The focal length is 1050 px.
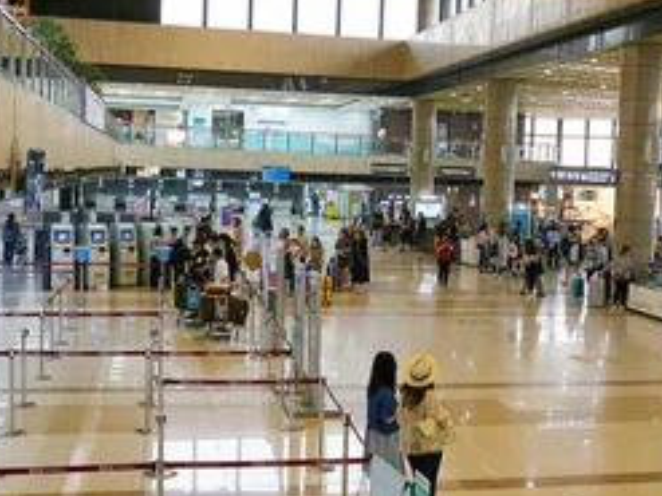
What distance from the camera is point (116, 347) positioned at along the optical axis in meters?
17.4

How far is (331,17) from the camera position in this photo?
42.2 meters

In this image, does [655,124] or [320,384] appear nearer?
[320,384]

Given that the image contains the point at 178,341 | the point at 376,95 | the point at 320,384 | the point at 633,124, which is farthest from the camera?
the point at 376,95

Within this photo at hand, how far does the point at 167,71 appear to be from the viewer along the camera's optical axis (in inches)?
1527

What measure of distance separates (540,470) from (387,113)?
155 feet

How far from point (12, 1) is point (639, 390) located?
11.8 meters

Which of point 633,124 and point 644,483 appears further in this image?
point 633,124

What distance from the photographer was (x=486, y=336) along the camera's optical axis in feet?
61.0

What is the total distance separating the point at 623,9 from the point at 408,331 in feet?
24.9

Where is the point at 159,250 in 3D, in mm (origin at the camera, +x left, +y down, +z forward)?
(3943, 64, 25393)

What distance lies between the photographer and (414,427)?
24.7ft

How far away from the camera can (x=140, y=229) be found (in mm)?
26790

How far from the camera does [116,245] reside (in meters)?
26.3

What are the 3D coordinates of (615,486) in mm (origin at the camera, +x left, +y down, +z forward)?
(-2602, 2190, 9409)

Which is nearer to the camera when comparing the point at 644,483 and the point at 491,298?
the point at 644,483

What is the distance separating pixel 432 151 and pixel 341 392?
2802 centimetres

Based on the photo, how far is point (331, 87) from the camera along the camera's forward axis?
39.3 metres

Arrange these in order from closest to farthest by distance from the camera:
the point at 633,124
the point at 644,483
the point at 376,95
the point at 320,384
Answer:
the point at 644,483 → the point at 320,384 → the point at 633,124 → the point at 376,95

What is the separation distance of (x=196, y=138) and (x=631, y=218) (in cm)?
2284

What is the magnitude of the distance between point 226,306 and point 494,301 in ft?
26.4

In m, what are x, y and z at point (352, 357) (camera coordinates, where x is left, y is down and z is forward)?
(-0.35, 1.68, 16.20)

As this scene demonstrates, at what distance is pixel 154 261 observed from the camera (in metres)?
26.0
